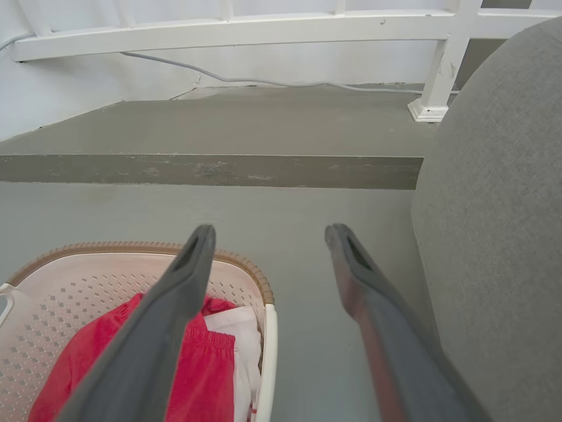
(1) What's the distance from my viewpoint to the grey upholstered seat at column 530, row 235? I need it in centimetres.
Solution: 16.5
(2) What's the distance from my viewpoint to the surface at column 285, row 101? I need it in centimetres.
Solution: 66.8
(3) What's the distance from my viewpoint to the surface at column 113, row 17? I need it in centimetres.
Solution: 61.4
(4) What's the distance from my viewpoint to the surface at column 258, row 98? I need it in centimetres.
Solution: 69.2
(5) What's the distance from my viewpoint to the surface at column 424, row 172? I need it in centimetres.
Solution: 33.5
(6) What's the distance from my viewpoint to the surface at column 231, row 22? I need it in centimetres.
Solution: 48.7
